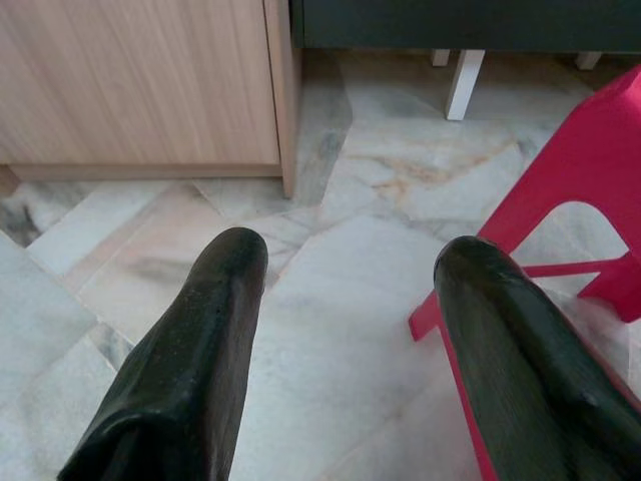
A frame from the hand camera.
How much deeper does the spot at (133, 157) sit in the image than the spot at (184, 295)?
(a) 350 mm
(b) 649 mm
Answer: (b) 649 mm
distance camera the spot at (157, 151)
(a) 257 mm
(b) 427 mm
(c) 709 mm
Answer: (c) 709 mm
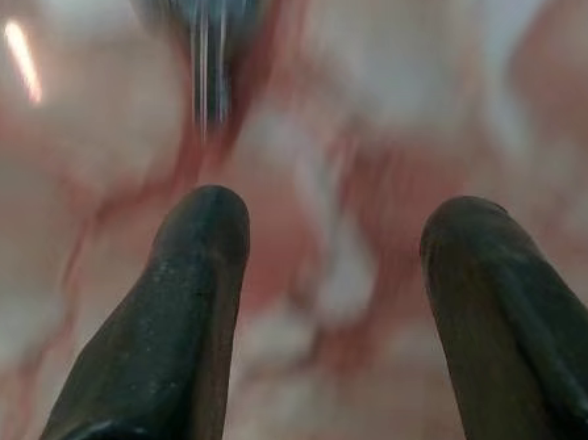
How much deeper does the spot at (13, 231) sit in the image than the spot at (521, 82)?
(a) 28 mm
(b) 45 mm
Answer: (b) 45 mm
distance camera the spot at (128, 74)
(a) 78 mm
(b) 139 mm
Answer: (b) 139 mm
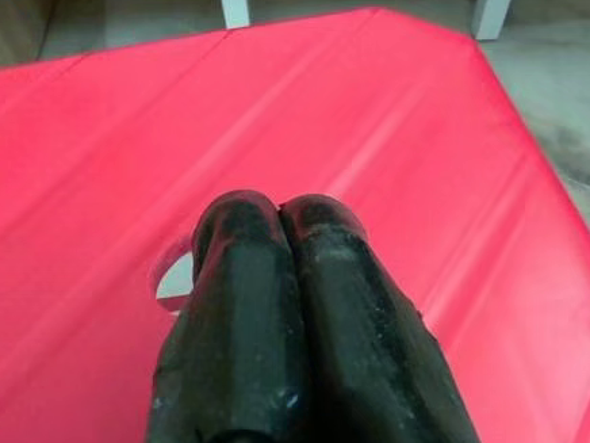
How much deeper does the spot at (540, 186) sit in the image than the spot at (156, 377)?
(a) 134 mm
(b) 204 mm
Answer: (a) 134 mm
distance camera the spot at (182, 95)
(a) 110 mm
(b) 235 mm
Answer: (b) 235 mm
